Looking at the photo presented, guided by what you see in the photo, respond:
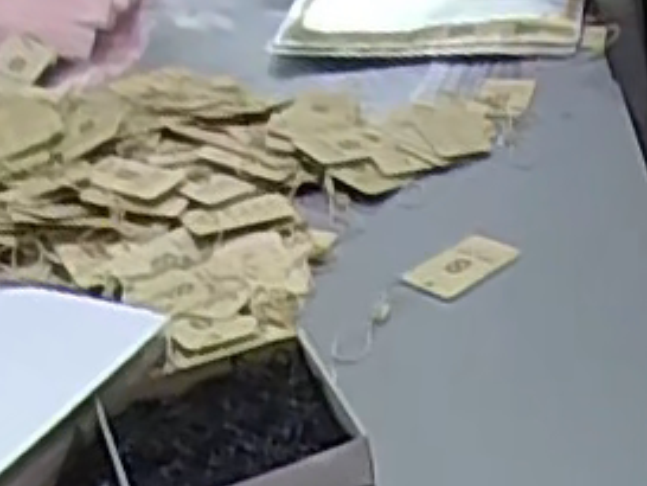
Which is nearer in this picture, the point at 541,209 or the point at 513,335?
the point at 513,335

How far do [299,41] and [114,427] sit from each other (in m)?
0.482

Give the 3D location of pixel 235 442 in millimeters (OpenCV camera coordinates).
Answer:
(-40, 91, 634)

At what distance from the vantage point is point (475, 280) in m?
0.759

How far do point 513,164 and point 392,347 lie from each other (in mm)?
229

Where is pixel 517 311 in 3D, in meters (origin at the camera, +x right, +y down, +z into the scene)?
(0.105, 0.037, 0.735)

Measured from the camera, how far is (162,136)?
2.950ft

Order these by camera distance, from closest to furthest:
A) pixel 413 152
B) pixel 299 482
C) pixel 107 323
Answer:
pixel 299 482 < pixel 107 323 < pixel 413 152

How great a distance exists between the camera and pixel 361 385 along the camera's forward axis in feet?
2.204

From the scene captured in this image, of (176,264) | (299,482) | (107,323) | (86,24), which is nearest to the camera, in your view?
(299,482)

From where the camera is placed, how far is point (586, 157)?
846 millimetres

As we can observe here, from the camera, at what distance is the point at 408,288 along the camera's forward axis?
0.750 m

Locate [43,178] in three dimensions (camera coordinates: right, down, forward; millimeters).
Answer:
(-174, -40, 871)

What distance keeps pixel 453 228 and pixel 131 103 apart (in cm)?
27.2

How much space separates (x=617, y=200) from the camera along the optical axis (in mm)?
765

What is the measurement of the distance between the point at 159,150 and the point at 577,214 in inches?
10.87

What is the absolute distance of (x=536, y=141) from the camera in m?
0.898

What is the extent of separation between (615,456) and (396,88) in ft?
1.434

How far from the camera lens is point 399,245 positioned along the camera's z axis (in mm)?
796

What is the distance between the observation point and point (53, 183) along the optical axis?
0.849 metres

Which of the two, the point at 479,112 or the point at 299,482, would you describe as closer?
the point at 299,482

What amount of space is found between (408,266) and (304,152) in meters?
0.143
